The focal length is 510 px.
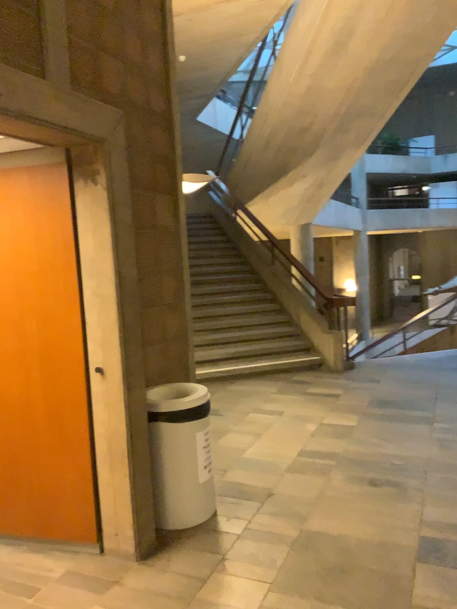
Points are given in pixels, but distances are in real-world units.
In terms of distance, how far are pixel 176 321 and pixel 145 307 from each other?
0.24 metres

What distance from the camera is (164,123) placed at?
11.6ft

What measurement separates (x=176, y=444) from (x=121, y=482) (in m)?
0.39

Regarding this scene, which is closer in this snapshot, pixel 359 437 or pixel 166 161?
pixel 166 161

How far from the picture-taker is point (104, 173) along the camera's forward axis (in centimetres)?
244

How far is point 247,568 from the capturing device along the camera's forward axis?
8.08ft

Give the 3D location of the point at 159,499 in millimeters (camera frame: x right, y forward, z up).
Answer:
(-381, 2855, -1131)

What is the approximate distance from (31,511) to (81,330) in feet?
3.48

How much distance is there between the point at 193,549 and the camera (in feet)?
8.71

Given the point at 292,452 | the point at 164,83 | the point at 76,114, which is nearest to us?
the point at 76,114

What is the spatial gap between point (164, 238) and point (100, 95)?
1033 millimetres

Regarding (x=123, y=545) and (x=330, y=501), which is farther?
(x=330, y=501)

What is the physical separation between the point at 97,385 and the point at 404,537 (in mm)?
1766

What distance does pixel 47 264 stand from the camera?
2.58 meters

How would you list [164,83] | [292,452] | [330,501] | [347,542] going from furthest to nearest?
[292,452] → [164,83] → [330,501] → [347,542]

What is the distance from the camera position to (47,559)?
2.63 m

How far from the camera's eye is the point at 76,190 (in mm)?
2451

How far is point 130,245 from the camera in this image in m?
2.58

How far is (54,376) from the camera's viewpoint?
104 inches

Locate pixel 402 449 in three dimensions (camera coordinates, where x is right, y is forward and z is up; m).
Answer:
(1.28, 3.74, -1.11)

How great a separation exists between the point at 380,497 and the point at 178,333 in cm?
169

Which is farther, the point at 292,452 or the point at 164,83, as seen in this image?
the point at 292,452

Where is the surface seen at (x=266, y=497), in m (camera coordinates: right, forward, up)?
(0.24, 3.14, -1.23)
